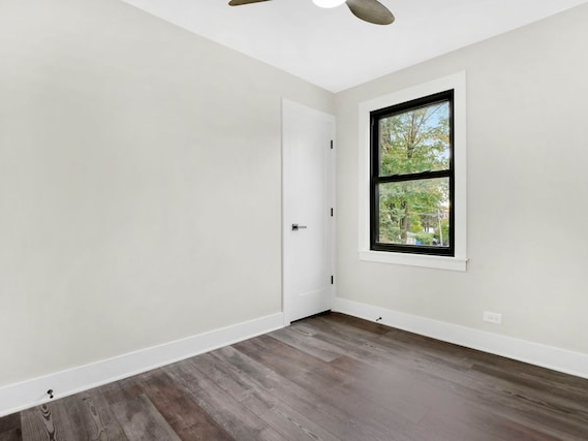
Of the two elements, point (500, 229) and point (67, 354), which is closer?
point (67, 354)

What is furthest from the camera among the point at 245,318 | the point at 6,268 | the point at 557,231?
the point at 245,318

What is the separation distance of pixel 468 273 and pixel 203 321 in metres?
2.36

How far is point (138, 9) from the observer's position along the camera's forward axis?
2375mm

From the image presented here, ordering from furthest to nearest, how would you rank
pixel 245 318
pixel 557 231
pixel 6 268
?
pixel 245 318 > pixel 557 231 > pixel 6 268

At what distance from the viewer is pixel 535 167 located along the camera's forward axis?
2435 mm

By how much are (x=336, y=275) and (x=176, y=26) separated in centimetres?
297

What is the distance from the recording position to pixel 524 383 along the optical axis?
2143mm

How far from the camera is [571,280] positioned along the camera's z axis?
2.29 m

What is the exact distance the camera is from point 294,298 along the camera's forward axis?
3.45 m

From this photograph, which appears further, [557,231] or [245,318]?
[245,318]

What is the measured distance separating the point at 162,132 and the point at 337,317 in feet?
8.59

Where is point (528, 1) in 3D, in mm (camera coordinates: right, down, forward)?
(1659, -1548, 2216)

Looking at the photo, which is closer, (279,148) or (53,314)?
(53,314)

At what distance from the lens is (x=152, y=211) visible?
244 centimetres

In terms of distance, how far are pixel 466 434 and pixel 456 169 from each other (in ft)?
6.79

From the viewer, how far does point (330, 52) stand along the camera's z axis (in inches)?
116

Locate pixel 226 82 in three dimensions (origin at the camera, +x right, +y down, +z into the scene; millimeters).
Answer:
(-605, -1251, 2885)

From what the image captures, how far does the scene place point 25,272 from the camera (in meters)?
1.93

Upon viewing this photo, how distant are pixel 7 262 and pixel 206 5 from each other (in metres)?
2.13

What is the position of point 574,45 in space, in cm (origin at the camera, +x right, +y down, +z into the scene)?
(203, -127, 227)

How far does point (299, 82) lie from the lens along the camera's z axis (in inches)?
137

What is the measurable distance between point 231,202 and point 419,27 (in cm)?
214
